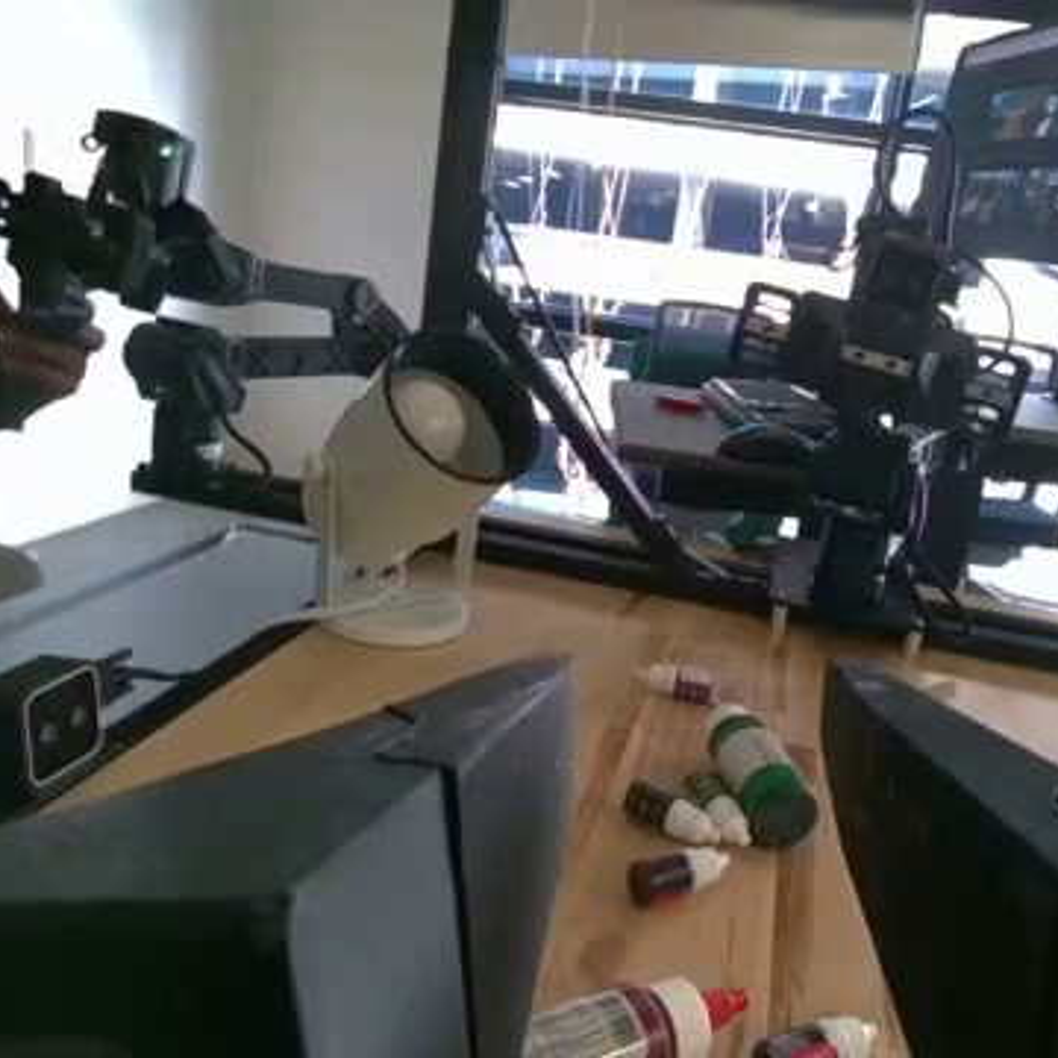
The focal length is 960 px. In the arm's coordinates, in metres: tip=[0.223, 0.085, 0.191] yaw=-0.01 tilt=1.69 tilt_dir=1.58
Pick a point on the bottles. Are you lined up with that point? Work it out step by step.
Bottles: at (724, 780)
Going straight down, the gripper lands: below the image
Offset right in the image ≈ 0.064 m
Offset up in the image ≈ 0.344 m
Image right, in the arm's axes = (cos(yaw), sin(yaw)) = (cos(-0.01), sin(-0.01)) = (1.000, -0.010)
Image up, in the arm's axes = (-sin(yaw), cos(yaw)) = (0.010, 1.000)
Move = offset right * image right + offset up * image up = 0.064 * (1.000, -0.010) + 0.344 * (0.010, 1.000) = (0.067, 0.343) m
New position = tip + move = (0.223, 0.085) + (0.067, 0.343) = (0.290, 0.428) m
Length of the move = sqrt(0.067^2 + 0.343^2) = 0.349 m
Lined up (within 0.02 m)? 0.349 >= 0.02, so no
